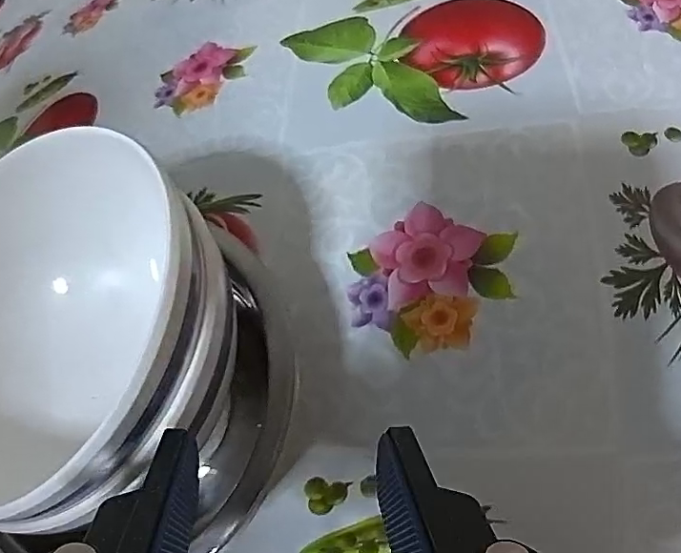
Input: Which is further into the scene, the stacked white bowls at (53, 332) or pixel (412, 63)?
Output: Farther: pixel (412, 63)
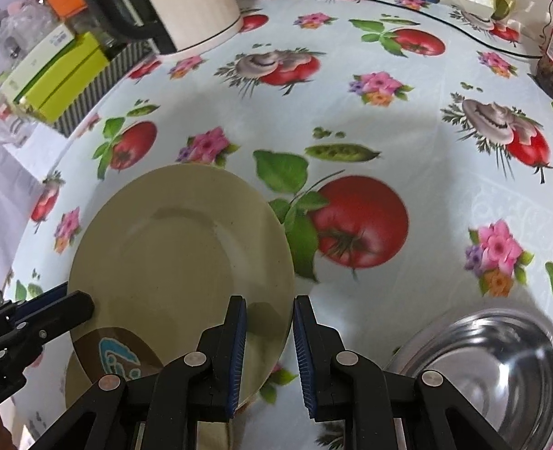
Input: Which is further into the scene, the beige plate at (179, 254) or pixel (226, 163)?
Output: Farther: pixel (226, 163)
